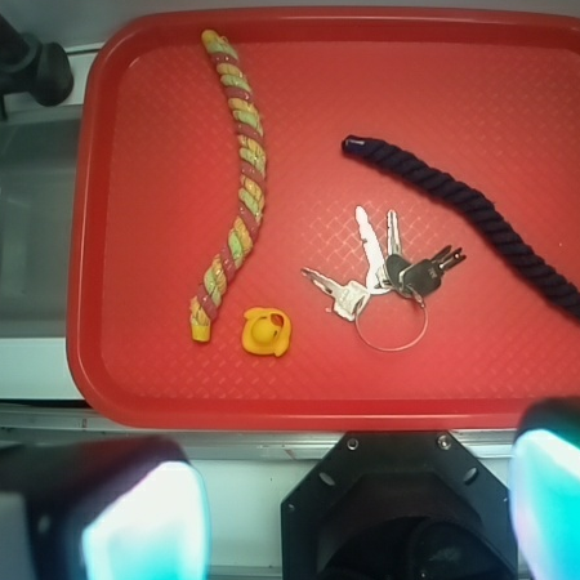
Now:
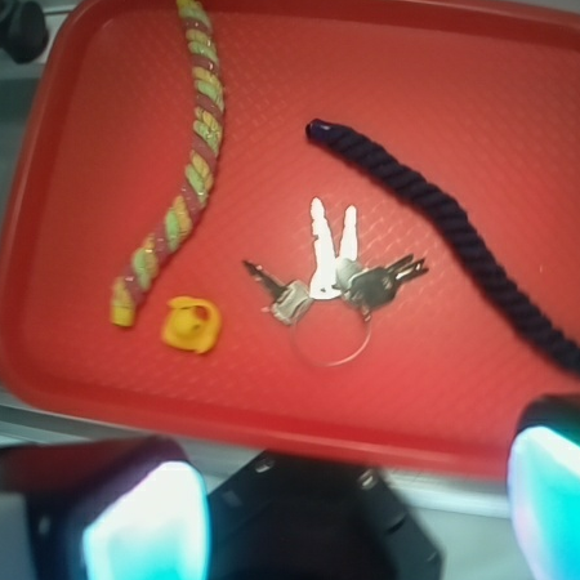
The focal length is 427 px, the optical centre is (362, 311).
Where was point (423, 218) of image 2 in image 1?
[455, 212]
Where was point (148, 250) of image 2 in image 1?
[218, 270]
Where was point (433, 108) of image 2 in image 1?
[450, 114]
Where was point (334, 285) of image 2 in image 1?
[387, 280]
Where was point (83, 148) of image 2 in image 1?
[133, 184]
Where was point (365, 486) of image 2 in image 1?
[444, 446]
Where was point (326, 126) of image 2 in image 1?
[361, 141]
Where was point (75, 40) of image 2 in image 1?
[106, 81]
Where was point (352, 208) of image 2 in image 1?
[392, 211]
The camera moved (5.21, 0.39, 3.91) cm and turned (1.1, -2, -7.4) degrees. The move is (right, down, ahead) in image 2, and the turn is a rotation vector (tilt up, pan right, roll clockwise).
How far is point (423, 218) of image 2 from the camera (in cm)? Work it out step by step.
In image 1: (455, 212)
Lens distortion: small
With the camera's turn undone = (455, 212) rotated by (-1.1, 2, 7.4) degrees = (482, 234)
Disparity in x = 482 - 423 = 59 px
Pixels from centre = 482 - 362 = 120 px
Depth = (focal length * move right - pixels from centre * move ahead) / disparity = (427 * 5.21 - 120 * 3.91) / 59 = (2224.67 - 469.2) / 59 = 1755.47 / 59 = 29.8 cm
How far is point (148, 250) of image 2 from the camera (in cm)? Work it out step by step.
In image 1: (218, 270)
Lens distortion: small
With the camera's turn undone = (218, 270) rotated by (-1.1, 2, 7.4) degrees = (240, 262)
Disparity in x = 240 - 148 = 92 px
Pixels from centre = 240 - 362 = -122 px
Depth = (focal length * move right - pixels from centre * move ahead) / disparity = (427 * 5.21 - (-122) * 3.91) / 92 = (2224.67 - (-477.02)) / 92 = 2701.69 / 92 = 29.4 cm
